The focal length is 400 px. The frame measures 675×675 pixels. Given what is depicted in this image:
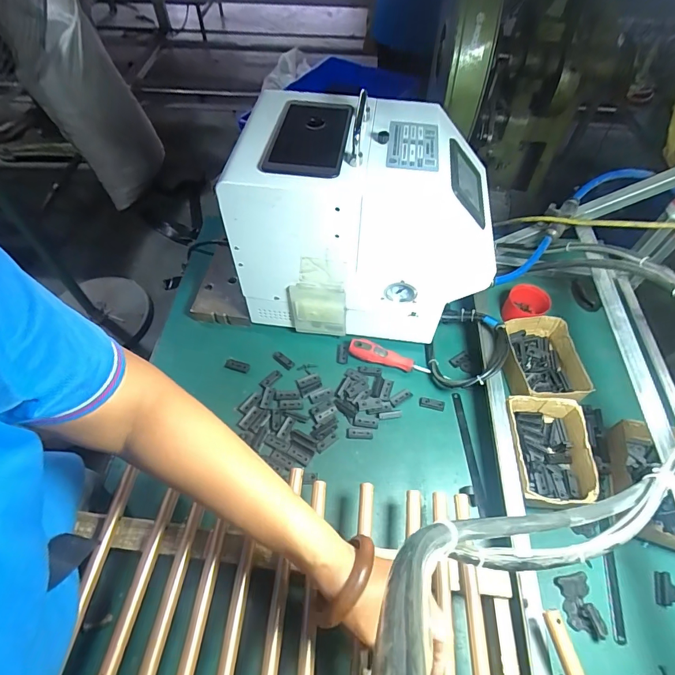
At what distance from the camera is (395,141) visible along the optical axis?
19.88 inches

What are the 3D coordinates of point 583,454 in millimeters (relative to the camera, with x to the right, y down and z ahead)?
(326, 155, 535)

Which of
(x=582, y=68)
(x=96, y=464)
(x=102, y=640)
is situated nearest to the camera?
(x=102, y=640)

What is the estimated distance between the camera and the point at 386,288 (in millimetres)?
569

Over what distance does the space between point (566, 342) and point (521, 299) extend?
116mm

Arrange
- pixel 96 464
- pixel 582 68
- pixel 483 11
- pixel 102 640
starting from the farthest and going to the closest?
1. pixel 582 68
2. pixel 483 11
3. pixel 96 464
4. pixel 102 640

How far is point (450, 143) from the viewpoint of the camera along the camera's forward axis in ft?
1.78

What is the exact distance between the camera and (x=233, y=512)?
0.35 meters

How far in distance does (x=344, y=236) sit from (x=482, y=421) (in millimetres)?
330

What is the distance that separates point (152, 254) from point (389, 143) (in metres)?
1.91

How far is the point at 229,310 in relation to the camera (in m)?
0.68

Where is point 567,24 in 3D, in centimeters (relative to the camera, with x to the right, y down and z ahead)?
(46.9, -63.6, 82.3)

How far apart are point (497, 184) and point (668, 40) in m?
0.54

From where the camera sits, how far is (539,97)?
3.087 ft

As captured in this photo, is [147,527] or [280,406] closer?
[147,527]

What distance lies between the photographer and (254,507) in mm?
348

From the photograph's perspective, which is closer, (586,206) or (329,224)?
(329,224)

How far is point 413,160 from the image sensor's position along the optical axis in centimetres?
49.3

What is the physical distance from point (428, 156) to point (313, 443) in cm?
40.7

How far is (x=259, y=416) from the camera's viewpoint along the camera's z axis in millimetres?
593

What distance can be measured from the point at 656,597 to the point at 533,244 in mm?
503

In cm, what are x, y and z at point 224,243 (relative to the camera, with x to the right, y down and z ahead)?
(-21.5, -18.0, 77.1)
